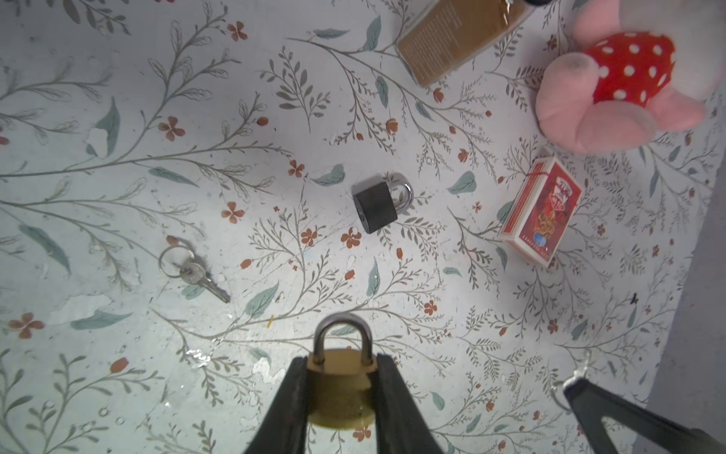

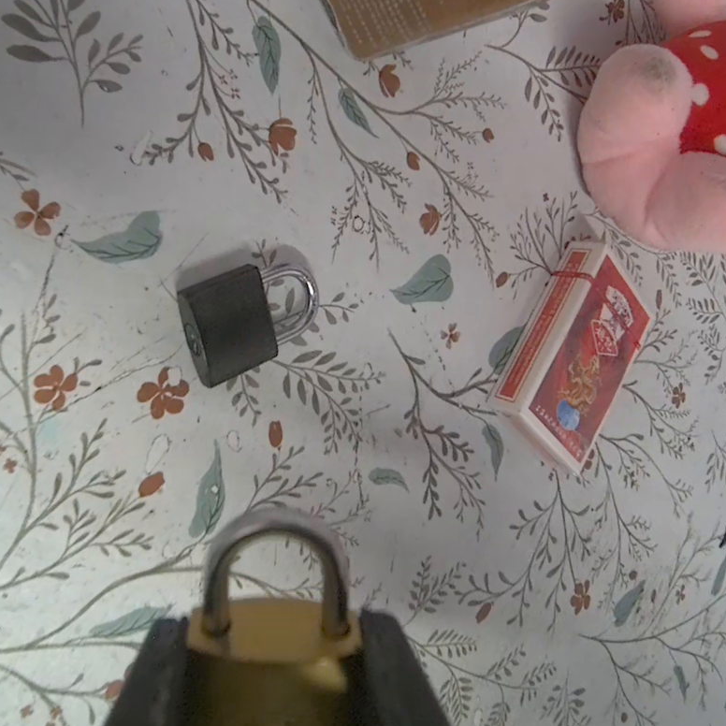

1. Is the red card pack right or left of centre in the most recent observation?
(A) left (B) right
B
